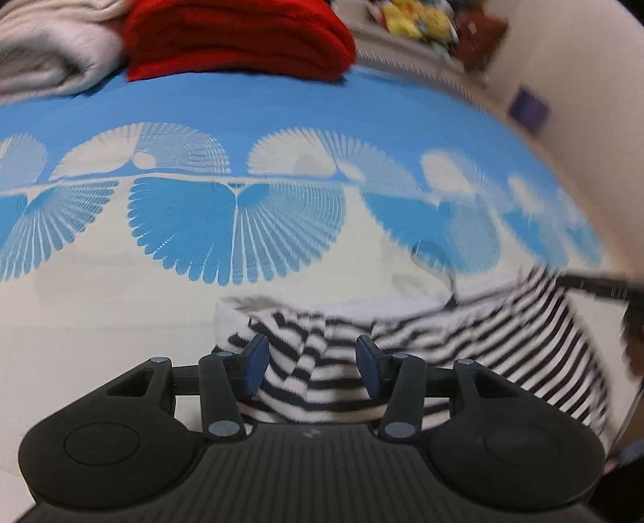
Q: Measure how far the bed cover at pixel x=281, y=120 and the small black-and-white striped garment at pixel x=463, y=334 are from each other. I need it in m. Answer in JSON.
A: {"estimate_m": 0.447}
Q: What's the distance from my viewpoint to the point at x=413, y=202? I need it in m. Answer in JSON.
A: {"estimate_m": 0.420}
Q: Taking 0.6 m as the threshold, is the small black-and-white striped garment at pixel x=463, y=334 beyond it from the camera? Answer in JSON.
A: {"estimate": false}
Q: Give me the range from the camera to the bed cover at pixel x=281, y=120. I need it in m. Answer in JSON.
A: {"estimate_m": 0.478}
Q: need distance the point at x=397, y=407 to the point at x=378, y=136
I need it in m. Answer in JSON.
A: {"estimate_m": 0.569}
